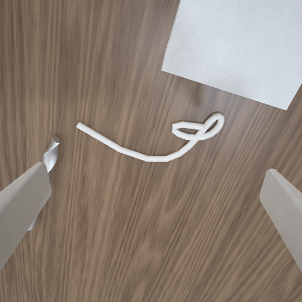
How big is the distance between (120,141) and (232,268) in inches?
7.23

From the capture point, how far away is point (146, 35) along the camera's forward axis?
0.497 feet

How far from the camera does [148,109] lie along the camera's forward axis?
0.174 m

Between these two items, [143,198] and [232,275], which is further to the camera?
[232,275]

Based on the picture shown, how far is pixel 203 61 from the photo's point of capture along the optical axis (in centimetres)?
10.0

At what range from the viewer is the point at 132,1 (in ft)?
0.472

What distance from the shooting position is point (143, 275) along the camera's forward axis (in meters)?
0.264

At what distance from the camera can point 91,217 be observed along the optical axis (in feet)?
0.748

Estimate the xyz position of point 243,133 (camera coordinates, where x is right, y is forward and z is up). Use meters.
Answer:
(0.071, 0.178, 0.013)

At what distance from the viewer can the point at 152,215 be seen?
22.1 cm

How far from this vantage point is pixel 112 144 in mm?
185

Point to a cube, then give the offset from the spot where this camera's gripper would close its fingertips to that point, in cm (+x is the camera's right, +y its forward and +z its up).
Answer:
[250, 44], offset (3.8, -1.0, 5.7)

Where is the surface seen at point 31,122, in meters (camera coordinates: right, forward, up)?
(-0.092, 0.186, 0.022)

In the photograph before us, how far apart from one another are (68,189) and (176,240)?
115 millimetres

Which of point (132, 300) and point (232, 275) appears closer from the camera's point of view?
point (232, 275)

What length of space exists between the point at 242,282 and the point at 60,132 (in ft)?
0.806

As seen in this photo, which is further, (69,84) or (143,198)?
(143,198)

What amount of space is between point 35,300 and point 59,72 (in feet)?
0.929
